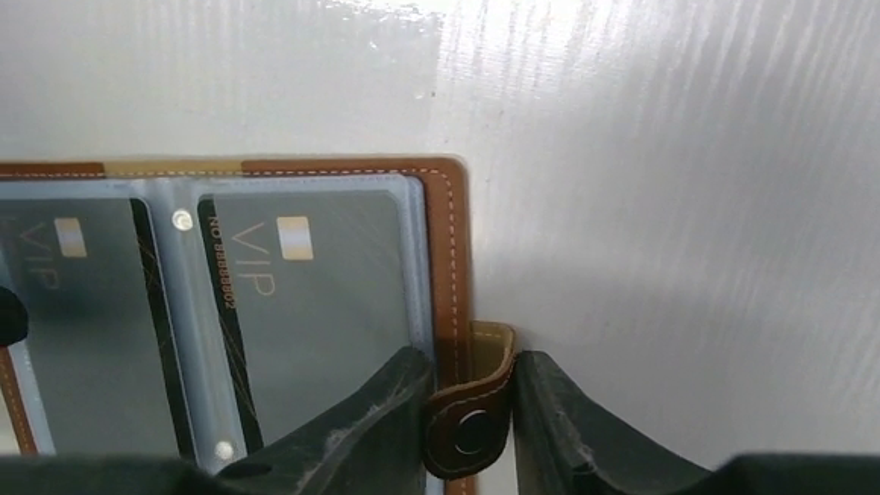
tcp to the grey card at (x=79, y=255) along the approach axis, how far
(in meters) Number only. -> 0.034
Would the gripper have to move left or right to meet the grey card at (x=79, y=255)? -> left
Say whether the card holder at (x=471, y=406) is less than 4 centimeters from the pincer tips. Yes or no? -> Yes.
